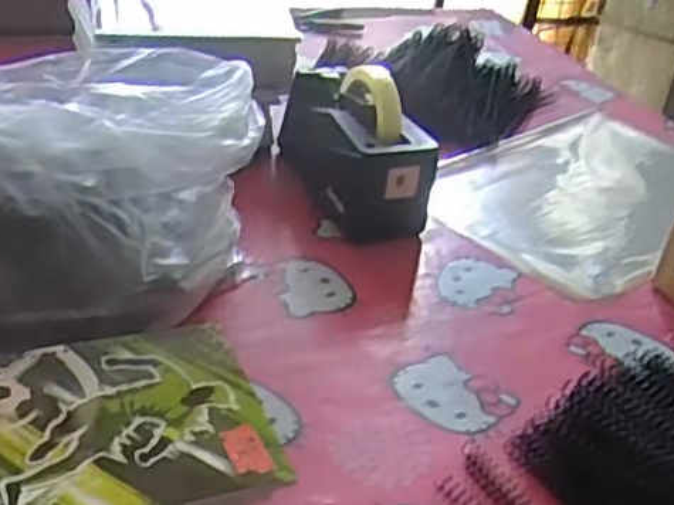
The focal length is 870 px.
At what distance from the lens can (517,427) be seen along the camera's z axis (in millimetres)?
583

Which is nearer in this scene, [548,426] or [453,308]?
[548,426]

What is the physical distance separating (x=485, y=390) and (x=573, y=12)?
6.683ft

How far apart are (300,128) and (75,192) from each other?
0.334m

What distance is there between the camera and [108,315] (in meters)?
0.583

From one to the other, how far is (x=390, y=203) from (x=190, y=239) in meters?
0.208

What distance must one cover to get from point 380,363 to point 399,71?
47.6 cm

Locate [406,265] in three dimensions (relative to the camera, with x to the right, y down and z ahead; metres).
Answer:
(0.061, 0.012, 0.766)

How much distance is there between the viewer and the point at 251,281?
28.02 inches

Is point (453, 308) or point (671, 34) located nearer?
point (453, 308)

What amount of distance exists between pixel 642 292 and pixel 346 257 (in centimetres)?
26.8

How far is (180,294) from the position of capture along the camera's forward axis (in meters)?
0.612

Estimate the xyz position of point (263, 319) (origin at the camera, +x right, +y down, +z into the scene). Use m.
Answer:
(-0.057, 0.052, 0.674)

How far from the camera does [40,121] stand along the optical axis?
567mm

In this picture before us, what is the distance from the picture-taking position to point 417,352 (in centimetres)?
65.9

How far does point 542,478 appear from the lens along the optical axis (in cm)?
55.5

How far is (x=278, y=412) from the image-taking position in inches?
22.94

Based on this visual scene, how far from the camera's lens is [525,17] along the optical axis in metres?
2.237

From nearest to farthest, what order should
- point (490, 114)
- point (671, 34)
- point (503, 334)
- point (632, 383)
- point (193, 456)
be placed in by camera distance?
point (193, 456) → point (632, 383) → point (503, 334) → point (490, 114) → point (671, 34)

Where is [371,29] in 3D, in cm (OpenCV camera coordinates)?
(5.2, -34.2, 133.9)

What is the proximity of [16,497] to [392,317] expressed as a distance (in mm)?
334

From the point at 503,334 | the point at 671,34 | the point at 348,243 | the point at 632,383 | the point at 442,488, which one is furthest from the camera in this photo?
the point at 671,34

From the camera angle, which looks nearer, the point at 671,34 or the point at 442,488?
the point at 442,488
